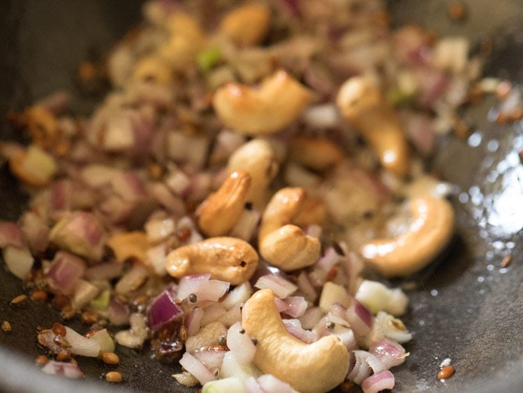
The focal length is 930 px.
Is the breadth of the diced red onion piece near x=79, y=235 smaller than 20 millimetres? (Y/N)
=> Y.
Need to know how long the cashew nut near x=375, y=122 is before moving on. No need to be exact. Write numbers in words.
=> Twenty-eight millimetres.
